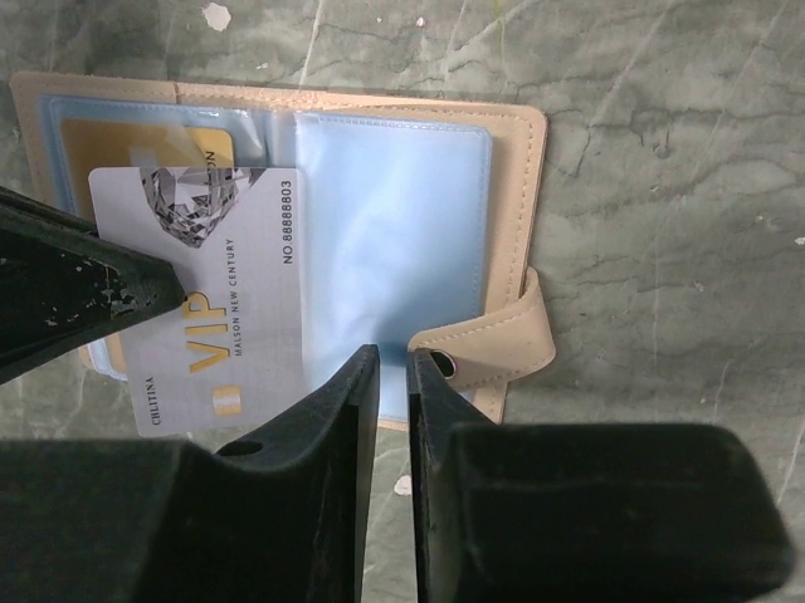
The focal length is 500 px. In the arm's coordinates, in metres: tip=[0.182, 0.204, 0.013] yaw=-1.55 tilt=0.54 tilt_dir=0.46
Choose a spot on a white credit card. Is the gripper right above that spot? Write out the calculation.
White credit card: at (216, 363)
Where the gripper would land: (403, 350)
Gap right in the image ≈ -0.057 m
Gap up in the image ≈ -0.006 m
Image right, in the arm's axes = (cos(yaw), sin(yaw)) = (cos(-1.55), sin(-1.55)) = (0.021, -1.000)
Image up, in the arm's axes = (-sin(yaw), cos(yaw)) = (1.000, 0.021)
Move = gap right × image right + gap up × image up = -0.057 × (0.021, -1.000) + (-0.006) × (1.000, 0.021) = (-0.007, 0.057) m
New position = tip + move = (0.182, 0.204) + (-0.007, 0.057) = (0.175, 0.261) m
Distance to move = √((-0.007)² + 0.057²) = 0.057 m
Lined up (within 0.02 m)? 0.057 ≥ 0.02, so no
